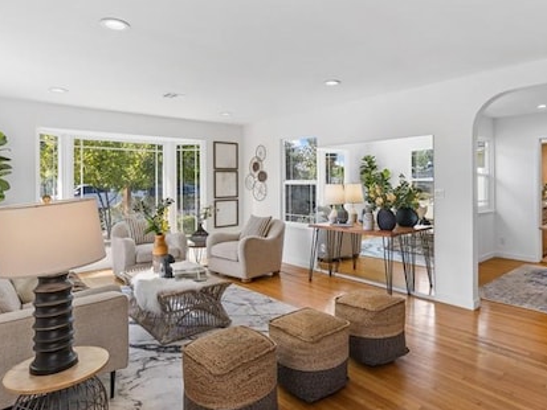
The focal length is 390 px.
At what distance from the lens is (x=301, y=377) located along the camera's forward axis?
2.45 metres

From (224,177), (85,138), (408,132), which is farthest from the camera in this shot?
(224,177)

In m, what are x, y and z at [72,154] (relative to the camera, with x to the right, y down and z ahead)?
(-2.92, -0.76, 5.78)

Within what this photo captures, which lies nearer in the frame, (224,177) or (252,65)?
(252,65)

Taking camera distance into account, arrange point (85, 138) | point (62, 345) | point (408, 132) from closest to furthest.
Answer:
point (62, 345), point (408, 132), point (85, 138)

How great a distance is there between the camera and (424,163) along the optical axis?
601cm

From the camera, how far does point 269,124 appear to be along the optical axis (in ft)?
21.4

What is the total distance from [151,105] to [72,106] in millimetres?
1099

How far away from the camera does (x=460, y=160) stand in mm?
4006

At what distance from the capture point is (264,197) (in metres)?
6.73

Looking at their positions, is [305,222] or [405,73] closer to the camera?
[405,73]

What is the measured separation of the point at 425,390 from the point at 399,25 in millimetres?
2431

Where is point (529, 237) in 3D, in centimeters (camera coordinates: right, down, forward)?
(408, 51, 606)

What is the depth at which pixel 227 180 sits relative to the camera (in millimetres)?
7060

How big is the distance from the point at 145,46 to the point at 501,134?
5.84m

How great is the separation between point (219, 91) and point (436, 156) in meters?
2.58

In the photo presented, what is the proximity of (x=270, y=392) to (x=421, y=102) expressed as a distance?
349cm

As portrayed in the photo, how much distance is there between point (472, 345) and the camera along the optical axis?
10.3 ft

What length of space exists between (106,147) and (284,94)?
3.08m

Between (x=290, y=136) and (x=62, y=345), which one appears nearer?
(x=62, y=345)

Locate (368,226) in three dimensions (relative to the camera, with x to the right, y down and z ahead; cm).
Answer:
(119, 26, 480)

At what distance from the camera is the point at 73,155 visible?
580 centimetres

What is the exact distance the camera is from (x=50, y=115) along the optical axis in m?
5.26
